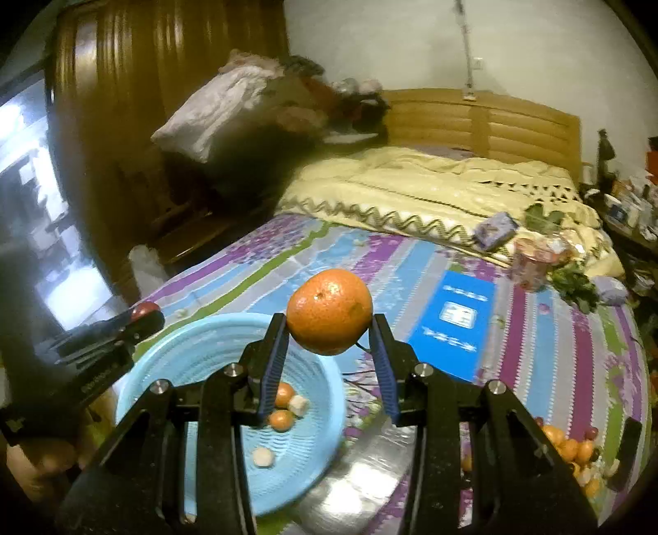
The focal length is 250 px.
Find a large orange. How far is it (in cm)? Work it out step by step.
Pixel: (330, 311)
Endpoints: (298, 343), (361, 280)
Span in the image = √((361 - 298)² + (343 - 280)²) = 89 px
Real span ≈ 4.1 cm
Distance from the camera = focal length · real span / span in the image = 250 · 4.1 / 89 = 11.5 cm
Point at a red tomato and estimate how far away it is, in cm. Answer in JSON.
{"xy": [144, 307], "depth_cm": 17.7}
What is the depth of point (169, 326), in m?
0.531
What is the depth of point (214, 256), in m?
0.850
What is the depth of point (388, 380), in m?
0.081
